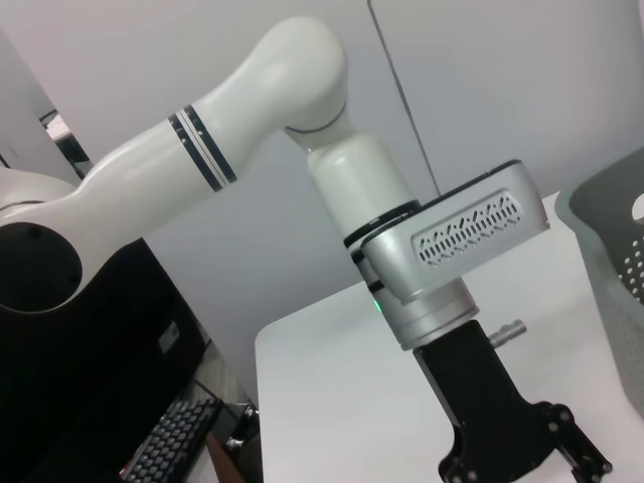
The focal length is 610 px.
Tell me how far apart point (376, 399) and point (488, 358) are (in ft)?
0.843

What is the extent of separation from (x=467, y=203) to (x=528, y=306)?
0.317 m

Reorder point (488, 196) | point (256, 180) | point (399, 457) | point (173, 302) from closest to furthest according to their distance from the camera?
1. point (488, 196)
2. point (399, 457)
3. point (256, 180)
4. point (173, 302)

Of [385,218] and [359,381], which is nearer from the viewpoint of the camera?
[385,218]

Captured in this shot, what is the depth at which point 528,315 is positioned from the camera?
24.88 inches

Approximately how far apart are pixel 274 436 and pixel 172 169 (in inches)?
14.04

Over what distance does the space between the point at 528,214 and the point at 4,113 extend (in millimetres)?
3477

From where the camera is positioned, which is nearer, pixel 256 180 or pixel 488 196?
pixel 488 196

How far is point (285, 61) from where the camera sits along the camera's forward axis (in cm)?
39.1

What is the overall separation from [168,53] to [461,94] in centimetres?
35.9

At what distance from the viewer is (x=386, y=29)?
28.36 inches

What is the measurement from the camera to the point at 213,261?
34.05 inches

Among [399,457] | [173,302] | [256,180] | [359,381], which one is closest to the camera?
[399,457]

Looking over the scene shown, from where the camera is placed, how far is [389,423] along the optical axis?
59.3cm

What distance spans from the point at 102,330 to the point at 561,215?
2.129 ft

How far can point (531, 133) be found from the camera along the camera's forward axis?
806mm

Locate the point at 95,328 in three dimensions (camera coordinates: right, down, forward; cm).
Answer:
(-31.7, 11.3, 83.6)

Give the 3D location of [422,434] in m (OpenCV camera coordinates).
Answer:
(0.087, 0.174, 0.565)

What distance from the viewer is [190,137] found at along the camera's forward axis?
40.3cm

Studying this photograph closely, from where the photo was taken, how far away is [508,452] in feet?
1.279

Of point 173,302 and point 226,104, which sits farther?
point 173,302

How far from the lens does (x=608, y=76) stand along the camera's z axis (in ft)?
2.550

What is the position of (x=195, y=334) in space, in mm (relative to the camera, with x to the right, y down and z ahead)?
(-219, 148, 1012)
